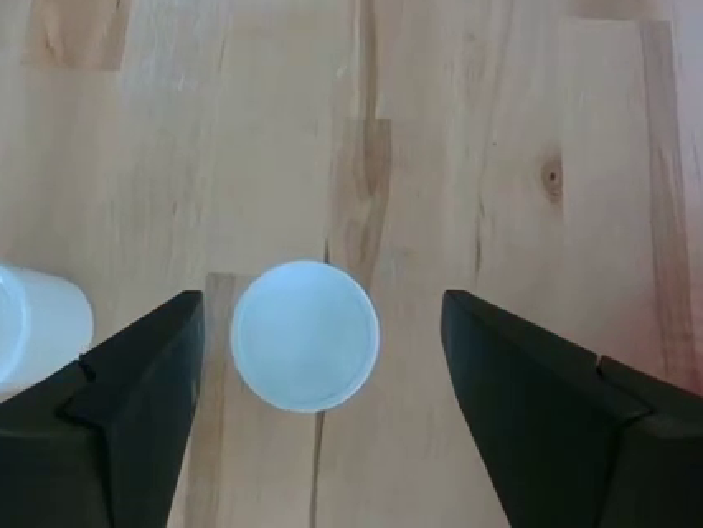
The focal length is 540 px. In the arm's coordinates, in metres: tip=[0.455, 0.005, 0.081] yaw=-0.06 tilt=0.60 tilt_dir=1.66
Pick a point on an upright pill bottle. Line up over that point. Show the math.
Upright pill bottle: at (307, 335)
Spot straight below the gripper: (336, 323)
Offset right in the picture ≈ -0.007 m
Offset up in the picture ≈ -0.003 m
Picture right, in the arm's axes = (cos(yaw), sin(yaw)) = (cos(-0.06), sin(-0.06)) = (0.998, -0.060)
Picture up, in the arm's axes = (-sin(yaw), cos(yaw)) = (0.060, 0.998)
Move = offset right * picture right + offset up * picture up = -0.007 * (0.998, -0.060) + (-0.003) * (0.060, 0.998) = (-0.007, -0.003) m
Target = tip + move = (0.455, 0.005) + (-0.007, -0.003) = (0.448, 0.002) m
Length of the move = sqrt((-0.007)^2 + (-0.003)^2) = 0.008 m
Lined up already (within 0.02 m)? 0.008 < 0.02, so yes
